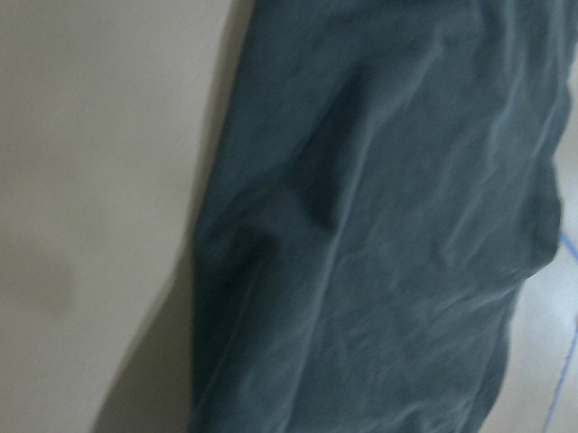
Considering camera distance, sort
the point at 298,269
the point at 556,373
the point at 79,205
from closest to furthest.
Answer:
the point at 79,205 < the point at 298,269 < the point at 556,373

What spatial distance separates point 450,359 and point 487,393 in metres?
0.085

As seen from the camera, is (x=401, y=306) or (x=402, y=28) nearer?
(x=402, y=28)

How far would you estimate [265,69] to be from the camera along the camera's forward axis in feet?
0.706

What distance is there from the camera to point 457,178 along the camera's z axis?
1.055 ft

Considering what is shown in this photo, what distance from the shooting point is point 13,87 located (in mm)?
159

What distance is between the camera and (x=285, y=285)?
0.202m

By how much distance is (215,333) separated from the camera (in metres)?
0.210

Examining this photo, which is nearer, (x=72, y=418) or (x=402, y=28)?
(x=72, y=418)

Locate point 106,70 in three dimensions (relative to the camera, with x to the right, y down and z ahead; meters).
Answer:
(-0.077, -0.062, 0.176)

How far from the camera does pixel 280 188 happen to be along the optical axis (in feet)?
0.735

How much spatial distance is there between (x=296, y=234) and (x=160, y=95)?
0.093 m

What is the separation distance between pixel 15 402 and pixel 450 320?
0.295m

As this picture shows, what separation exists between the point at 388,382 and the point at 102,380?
19.6 centimetres

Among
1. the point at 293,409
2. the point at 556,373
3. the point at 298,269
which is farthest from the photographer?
the point at 556,373

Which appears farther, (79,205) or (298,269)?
(298,269)

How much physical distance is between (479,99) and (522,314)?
23.4 centimetres

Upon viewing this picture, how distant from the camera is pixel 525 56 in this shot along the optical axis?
1.163ft

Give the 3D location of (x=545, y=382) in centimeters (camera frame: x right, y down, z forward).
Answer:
(29.5, 18.9, 48.1)

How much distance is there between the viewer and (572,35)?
407 mm

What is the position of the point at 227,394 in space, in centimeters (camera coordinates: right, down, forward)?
(-2.8, 8.0, 19.0)

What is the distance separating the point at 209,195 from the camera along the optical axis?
0.210 meters

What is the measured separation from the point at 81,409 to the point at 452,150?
28.4 centimetres
